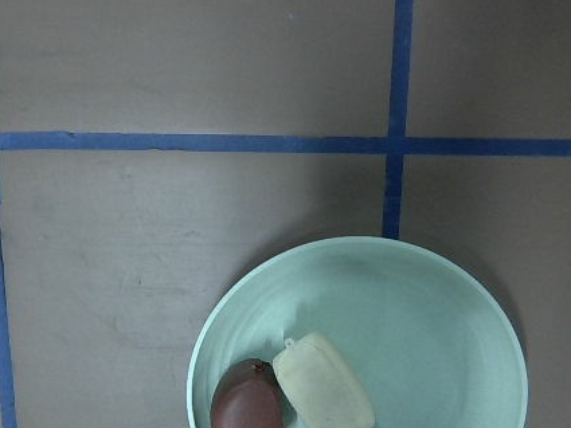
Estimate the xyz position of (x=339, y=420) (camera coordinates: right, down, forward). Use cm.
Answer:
(3.0, 11.5, 34.2)

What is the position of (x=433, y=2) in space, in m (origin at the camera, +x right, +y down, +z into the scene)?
(0.081, -0.116, 0.350)

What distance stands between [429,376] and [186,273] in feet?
0.54

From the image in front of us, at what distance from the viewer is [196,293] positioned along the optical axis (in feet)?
1.25

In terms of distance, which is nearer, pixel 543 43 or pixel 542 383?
pixel 543 43

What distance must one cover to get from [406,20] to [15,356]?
1.025ft

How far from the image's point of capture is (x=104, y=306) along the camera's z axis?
38.3 cm

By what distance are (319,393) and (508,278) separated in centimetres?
13.4

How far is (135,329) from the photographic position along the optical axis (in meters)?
0.39

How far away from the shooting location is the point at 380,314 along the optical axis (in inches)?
14.88

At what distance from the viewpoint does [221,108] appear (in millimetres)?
361

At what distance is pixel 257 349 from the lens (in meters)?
0.38

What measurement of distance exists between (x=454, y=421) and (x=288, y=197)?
0.576 ft

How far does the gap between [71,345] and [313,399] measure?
15.9 cm

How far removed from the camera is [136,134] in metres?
0.36

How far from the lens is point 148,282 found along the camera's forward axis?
38.0cm

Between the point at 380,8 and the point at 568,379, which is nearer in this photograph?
the point at 380,8

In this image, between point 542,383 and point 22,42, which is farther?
point 542,383

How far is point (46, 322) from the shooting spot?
385 mm

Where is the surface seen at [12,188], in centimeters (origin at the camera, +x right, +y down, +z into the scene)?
(-16.4, -1.5, 37.1)

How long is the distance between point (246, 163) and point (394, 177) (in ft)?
0.28
